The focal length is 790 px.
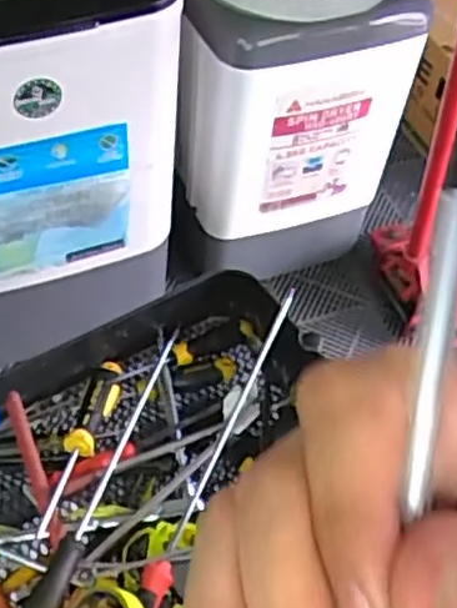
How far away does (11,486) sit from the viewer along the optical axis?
772 millimetres

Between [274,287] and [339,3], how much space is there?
27.25 inches

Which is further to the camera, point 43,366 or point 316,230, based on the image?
point 316,230

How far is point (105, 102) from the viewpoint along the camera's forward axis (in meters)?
1.138

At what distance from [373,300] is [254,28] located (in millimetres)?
743

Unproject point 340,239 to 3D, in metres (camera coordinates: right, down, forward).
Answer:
(0.246, -0.146, 1.772)

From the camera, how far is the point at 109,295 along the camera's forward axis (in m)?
1.529

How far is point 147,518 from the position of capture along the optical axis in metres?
0.749

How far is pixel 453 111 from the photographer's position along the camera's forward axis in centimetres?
131.2

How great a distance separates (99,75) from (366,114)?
1.890ft

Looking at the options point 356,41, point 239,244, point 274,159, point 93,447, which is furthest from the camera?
point 239,244

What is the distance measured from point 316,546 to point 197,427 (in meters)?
0.644

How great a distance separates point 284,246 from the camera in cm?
170.3

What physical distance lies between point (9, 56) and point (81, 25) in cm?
10.7

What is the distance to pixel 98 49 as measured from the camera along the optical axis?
1053 millimetres

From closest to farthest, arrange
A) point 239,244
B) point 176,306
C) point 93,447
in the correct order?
point 93,447
point 176,306
point 239,244

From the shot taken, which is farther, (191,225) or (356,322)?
(356,322)

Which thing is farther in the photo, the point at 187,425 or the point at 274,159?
the point at 274,159

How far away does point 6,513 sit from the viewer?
0.762 meters

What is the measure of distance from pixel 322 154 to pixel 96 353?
815mm

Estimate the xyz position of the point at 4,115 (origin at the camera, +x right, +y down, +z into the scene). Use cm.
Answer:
(-31.7, -26.6, 108.0)

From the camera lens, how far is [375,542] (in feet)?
0.525

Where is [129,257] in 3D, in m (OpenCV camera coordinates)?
(-0.184, -0.086, 1.451)
